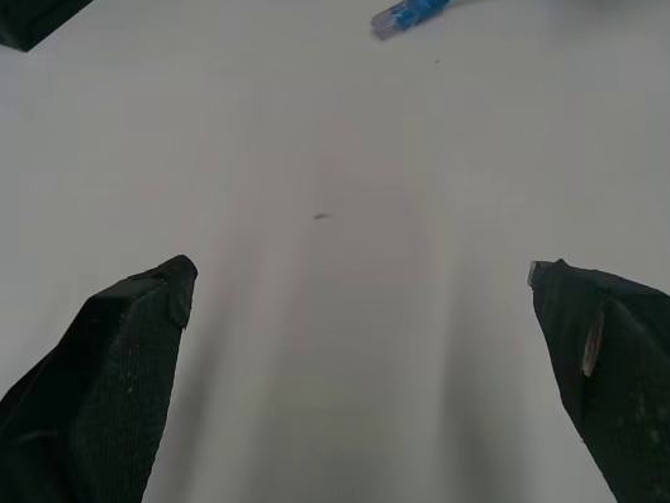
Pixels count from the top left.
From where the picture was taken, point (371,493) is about 13.9 cm away.
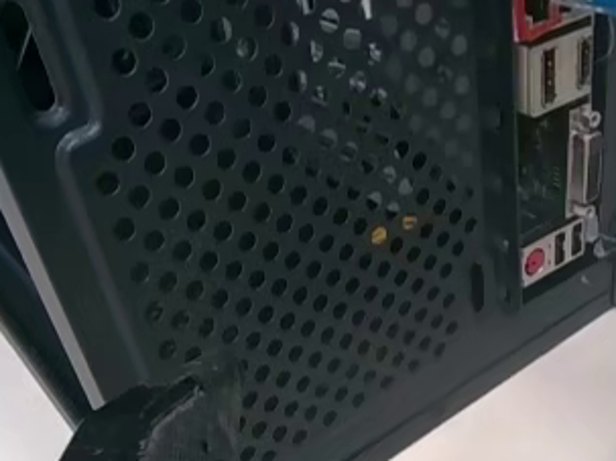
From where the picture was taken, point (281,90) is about 18.1 cm away.
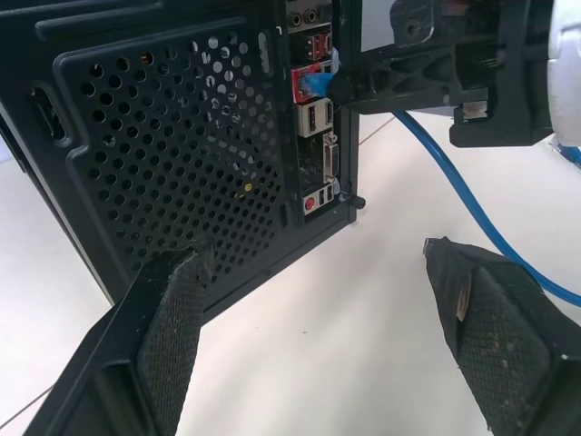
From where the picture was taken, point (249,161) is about 20.0 cm away.
